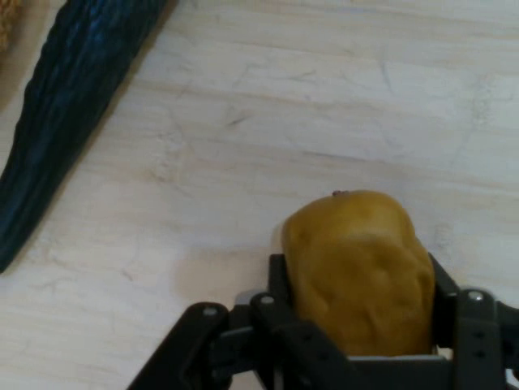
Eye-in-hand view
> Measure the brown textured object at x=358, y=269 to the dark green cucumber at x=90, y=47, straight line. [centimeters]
14.7 centimetres
